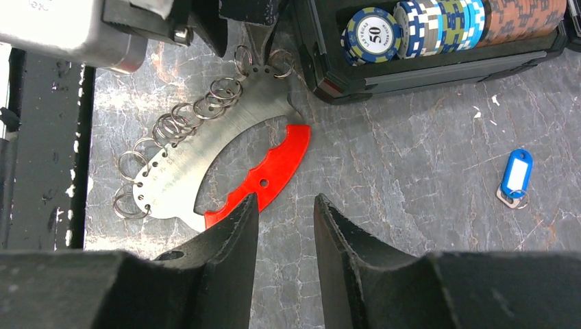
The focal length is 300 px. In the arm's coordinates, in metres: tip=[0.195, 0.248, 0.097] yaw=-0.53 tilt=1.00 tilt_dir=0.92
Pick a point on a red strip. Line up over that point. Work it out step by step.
Red strip: at (267, 171)
Going straight down, the gripper lands at: (267, 197)
Offset right in the picture ≈ 0.000 m
Offset up in the picture ≈ 0.021 m
Picture right, in the arm's axes = (cos(yaw), sin(yaw)) = (cos(-0.53), sin(-0.53)) = (0.863, -0.506)
Picture up, in the arm's axes = (-sin(yaw), cos(yaw)) = (0.506, 0.863)
Move = offset right × picture right + offset up × picture up = 0.000 × (0.863, -0.506) + 0.021 × (0.506, 0.863) = (0.011, 0.018) m
Goal = tip + move = (0.195, 0.248) + (0.011, 0.018) = (0.206, 0.266) m
Distance to move = √(0.011² + 0.018²) = 0.021 m
Lined up to begin with (within 0.02 m)? 0.021 ≥ 0.02, so no
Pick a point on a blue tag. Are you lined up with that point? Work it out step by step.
Blue tag: at (515, 175)
Going straight down, the gripper lands at: (267, 197)
Offset right in the picture ≈ 0.227 m
Offset up in the picture ≈ 0.020 m
Picture right, in the arm's axes = (cos(yaw), sin(yaw)) = (cos(-0.53), sin(-0.53)) = (0.863, -0.506)
Picture up, in the arm's axes = (-sin(yaw), cos(yaw)) = (0.506, 0.863)
Move = offset right × picture right + offset up × picture up = 0.227 × (0.863, -0.506) + 0.020 × (0.506, 0.863) = (0.206, -0.098) m
Goal = tip + move = (0.195, 0.248) + (0.206, -0.098) = (0.401, 0.150) m
Distance to move = √(0.206² + (-0.098)²) = 0.228 m
Lined up (within 0.02 m)? 0.228 ≥ 0.02, so no
